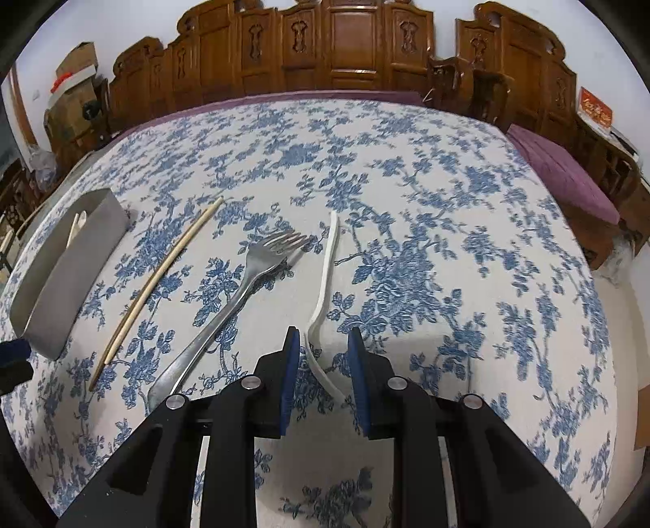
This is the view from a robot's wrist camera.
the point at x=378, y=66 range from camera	777 mm
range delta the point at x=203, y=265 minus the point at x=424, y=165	-73 mm
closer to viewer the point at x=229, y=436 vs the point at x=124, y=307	The point at x=229, y=436
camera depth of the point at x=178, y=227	223 mm
